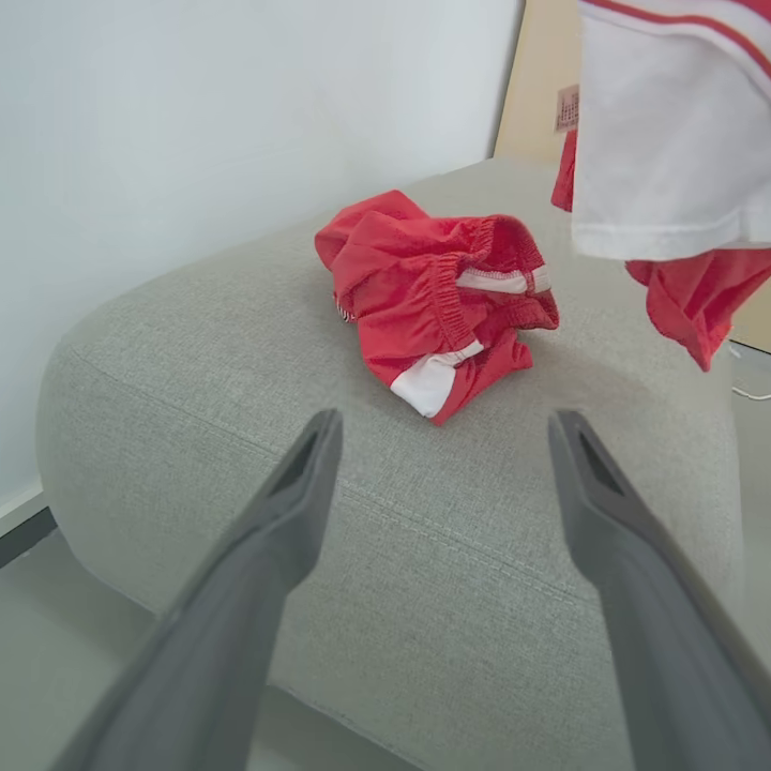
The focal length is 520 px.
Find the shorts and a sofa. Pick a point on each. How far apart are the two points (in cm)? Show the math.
Shorts: pixel (429, 289), depth ~ 33.7 cm
Sofa: pixel (237, 353), depth ~ 37.0 cm
Gap across the image ~ 14.4 cm
Depth gap = 37.0 - 33.7 = 3.3 cm
Total distance = sqrt(gap across the image**2 + depth gap**2) = sqrt(14.4**2 + 3.3**2) = 14.8 cm
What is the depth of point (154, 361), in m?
0.361
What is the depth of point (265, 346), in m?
0.378
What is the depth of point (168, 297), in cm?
41.1
